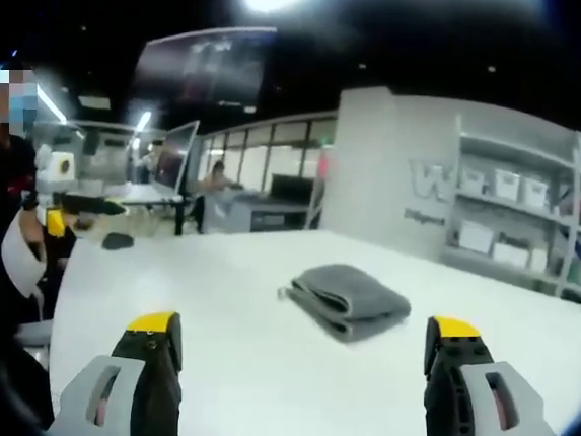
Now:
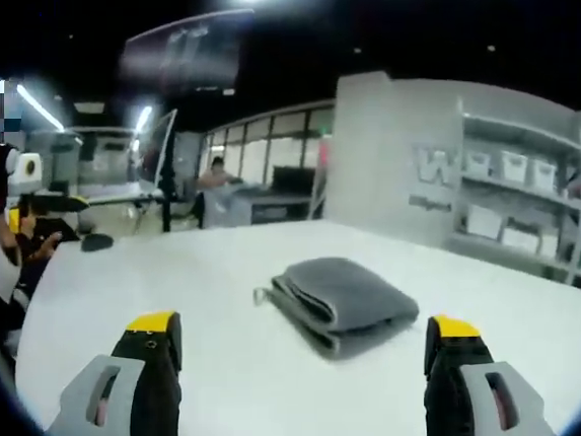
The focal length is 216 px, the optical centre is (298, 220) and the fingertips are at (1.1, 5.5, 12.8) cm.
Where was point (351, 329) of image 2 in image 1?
[360, 318]
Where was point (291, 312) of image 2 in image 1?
[310, 307]
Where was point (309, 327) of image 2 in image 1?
[326, 317]
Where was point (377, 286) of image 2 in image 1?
[378, 288]
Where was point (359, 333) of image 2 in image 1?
[366, 321]
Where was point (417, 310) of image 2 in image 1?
[409, 307]
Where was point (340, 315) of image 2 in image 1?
[353, 306]
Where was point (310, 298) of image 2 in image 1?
[327, 294]
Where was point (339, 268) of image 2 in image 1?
[349, 272]
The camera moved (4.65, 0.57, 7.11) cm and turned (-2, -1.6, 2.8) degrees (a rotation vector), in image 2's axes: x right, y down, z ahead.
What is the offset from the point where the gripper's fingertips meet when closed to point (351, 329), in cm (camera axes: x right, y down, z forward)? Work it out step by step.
In image 1: (360, 318)
Lens distortion: large, but it has little effect on this depth
Corrected for the turn = (360, 318) rotated by (2, 1.6, -2.8) degrees = (370, 307)
Disparity in y = 307 - 329 = -22 px
Pixels from centre = 307 - 220 = 87 px
Depth = (focal length × move down - pixels from centre × move ahead) / disparity = (216 × 0.57 - 87 × 7.11) / (-22) = (123.12 - 618.57) / (-22) = -495.45 / (-22) = 22.5 cm
Right of the camera ≈ 6.1 cm
Down from the camera ≈ 12.8 cm
From the fingertips = (right, down, depth) - fingertips = (6.1, 12.8, 22.5) - (1.1, 5.5, 12.8) = (5.0, 7.3, 9.7) cm
Between the fingers? no
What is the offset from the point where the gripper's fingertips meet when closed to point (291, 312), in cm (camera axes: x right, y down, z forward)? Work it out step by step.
In image 1: (310, 307)
Lens distortion: small
Corrected for the turn = (310, 307) rotated by (2, 1.6, -2.8) degrees = (320, 298)
Disparity in x = 320 - 291 = 29 px
Pixels from centre = 320 - 298 = 22 px
Depth = (focal length × move right - pixels from centre × move ahead) / disparity = (216 × 4.65 - 22 × 7.11) / 29 = (1004.4 - 156.42) / 29 = 847.98 / 29 = 29.2 cm
Right of the camera ≈ -1.1 cm
Down from the camera ≈ 13.3 cm
From the fingertips = (right, down, depth) - fingertips = (-1.1, 13.3, 29.2) - (1.1, 5.5, 12.8) = (-2.2, 7.8, 16.4) cm
Between the fingers? no
